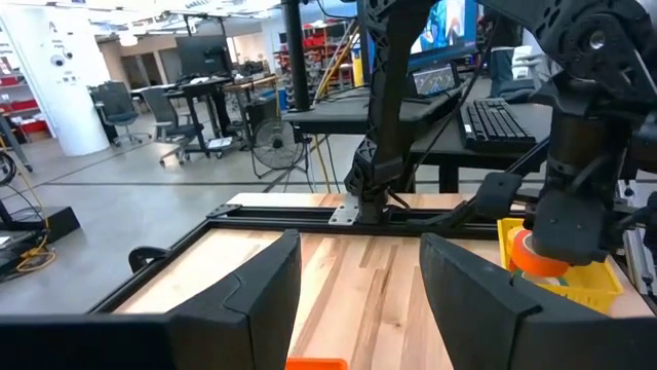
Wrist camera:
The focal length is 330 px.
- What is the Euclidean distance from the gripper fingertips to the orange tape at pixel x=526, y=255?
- about 33.4 centimeters
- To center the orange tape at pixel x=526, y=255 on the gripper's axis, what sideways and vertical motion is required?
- 20.5 centimeters right / 14.0 centimeters down
